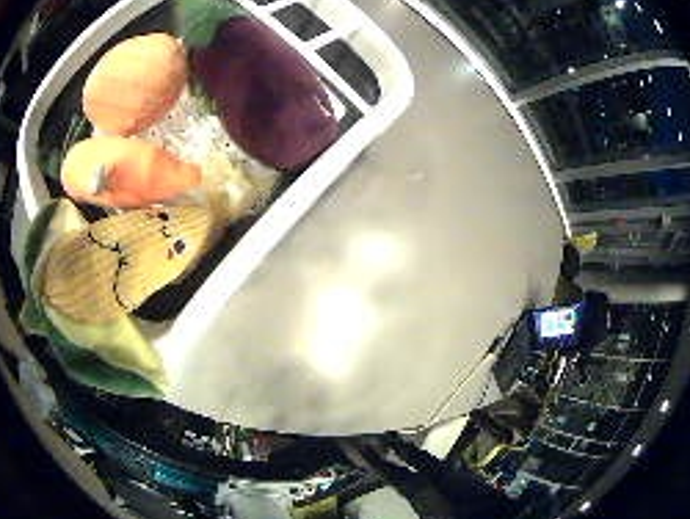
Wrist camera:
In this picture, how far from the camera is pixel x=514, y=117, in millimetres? about 1174 millimetres
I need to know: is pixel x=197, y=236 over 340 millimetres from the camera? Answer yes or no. no
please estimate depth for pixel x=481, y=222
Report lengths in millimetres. about 425 millimetres
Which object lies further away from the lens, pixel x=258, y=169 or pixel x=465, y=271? pixel x=465, y=271
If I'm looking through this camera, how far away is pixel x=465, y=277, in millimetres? about 420 millimetres
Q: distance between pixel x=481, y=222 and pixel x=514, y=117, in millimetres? about 1771 millimetres
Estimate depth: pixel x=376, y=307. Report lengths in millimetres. about 331 millimetres
